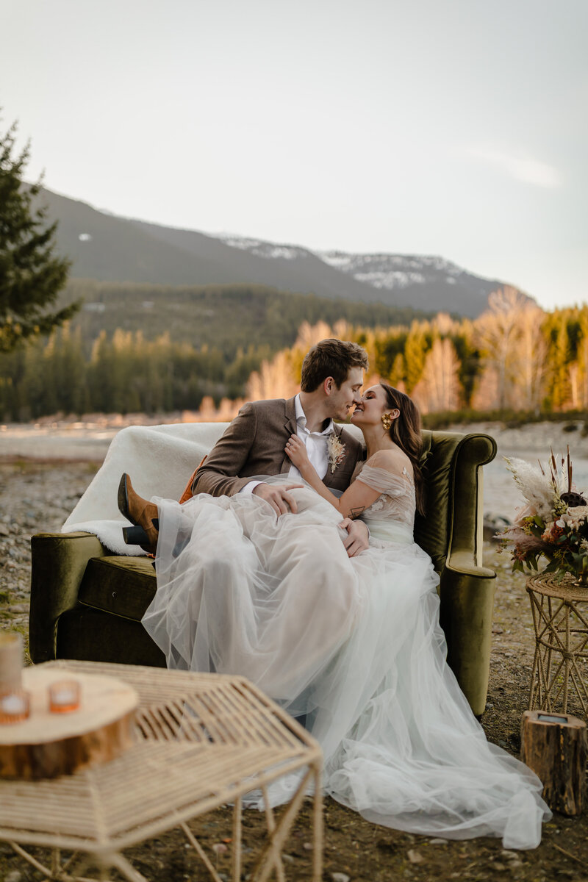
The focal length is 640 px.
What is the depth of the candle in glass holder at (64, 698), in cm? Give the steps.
Edge pixels: (64, 679), (64, 713)
Actual size ~ 6.6 cm
Size in pixels = 713 - 679 = 34 px
Distance = focal length * actual size / size in pixels = 640 * 6.6 / 34 = 124.2 cm
